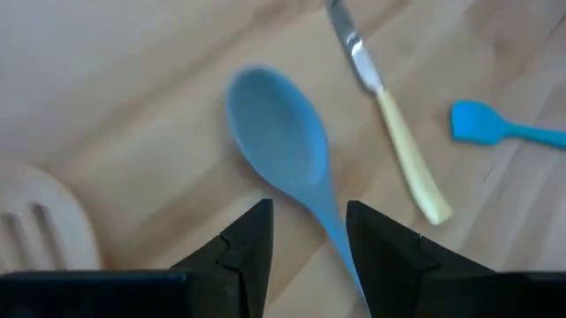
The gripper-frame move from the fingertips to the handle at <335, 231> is 2 cm right, 5 cm down and 6 cm forward.
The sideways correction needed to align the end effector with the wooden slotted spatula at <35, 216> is 13 cm left.
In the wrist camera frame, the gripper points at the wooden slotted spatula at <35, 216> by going down.
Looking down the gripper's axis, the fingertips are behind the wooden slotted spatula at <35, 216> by 2 cm.
